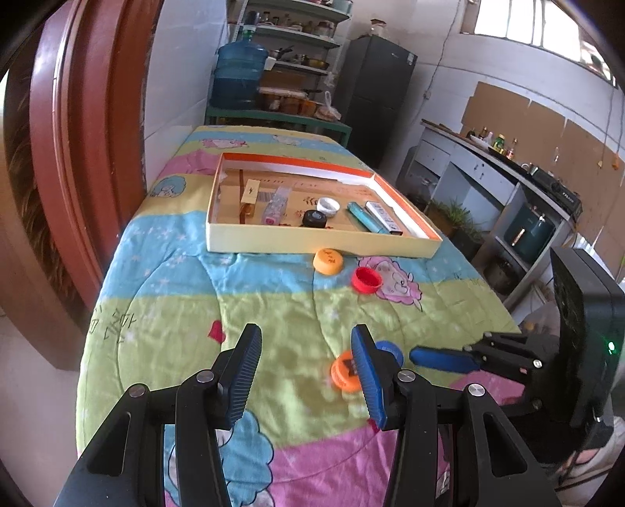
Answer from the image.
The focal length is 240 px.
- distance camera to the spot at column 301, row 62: 1672 mm
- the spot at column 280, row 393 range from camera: 141 mm
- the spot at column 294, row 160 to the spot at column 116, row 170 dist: 290 mm
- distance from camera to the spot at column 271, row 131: 705 mm
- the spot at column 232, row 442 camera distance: 109 mm
